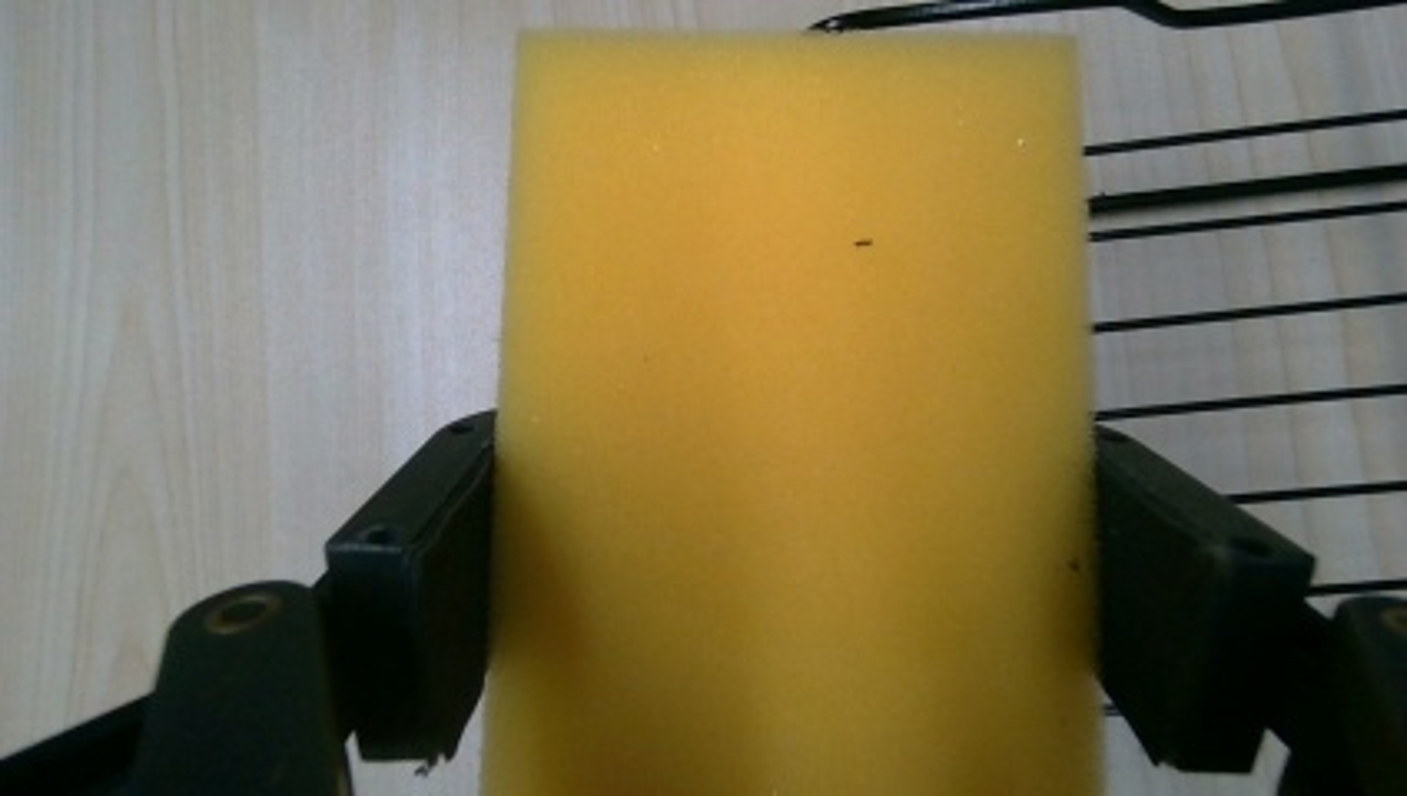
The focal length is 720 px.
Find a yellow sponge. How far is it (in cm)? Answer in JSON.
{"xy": [794, 588], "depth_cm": 8.0}
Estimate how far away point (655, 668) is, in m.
0.079
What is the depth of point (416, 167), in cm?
18.9
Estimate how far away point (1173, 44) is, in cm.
17.7
